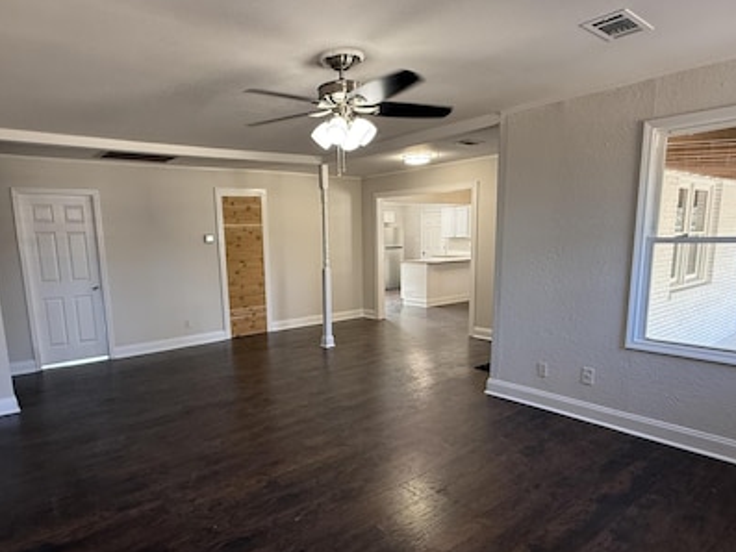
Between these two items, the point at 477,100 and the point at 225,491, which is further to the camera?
the point at 477,100

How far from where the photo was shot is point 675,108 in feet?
10.7

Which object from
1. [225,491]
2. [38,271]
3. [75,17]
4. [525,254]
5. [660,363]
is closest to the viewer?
[75,17]

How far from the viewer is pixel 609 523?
242 centimetres

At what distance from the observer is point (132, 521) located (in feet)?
7.73

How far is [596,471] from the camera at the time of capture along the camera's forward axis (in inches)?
116

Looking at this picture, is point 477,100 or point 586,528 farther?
point 477,100

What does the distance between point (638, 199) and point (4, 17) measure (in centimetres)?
363

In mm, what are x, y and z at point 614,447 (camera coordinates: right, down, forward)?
(1630, 1161, 3275)

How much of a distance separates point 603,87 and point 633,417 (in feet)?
7.44

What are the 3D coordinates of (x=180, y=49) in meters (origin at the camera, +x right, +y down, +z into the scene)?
(-0.96, -1.13, 2.53)

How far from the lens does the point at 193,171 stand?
6190 mm

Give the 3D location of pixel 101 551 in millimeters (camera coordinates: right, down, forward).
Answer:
(-1263, 1303, 2112)

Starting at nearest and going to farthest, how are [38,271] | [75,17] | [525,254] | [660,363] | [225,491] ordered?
[75,17] → [225,491] → [660,363] → [525,254] → [38,271]

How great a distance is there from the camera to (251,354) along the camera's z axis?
5791 mm

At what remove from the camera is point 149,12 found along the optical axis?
2.12m

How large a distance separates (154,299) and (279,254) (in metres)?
1.87

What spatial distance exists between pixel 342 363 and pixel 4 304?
3674mm

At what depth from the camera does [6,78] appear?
2.81 metres

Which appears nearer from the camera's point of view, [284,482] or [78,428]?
[284,482]

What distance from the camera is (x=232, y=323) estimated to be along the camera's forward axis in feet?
22.0

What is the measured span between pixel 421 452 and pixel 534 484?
72cm

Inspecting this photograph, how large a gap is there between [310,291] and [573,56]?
206 inches
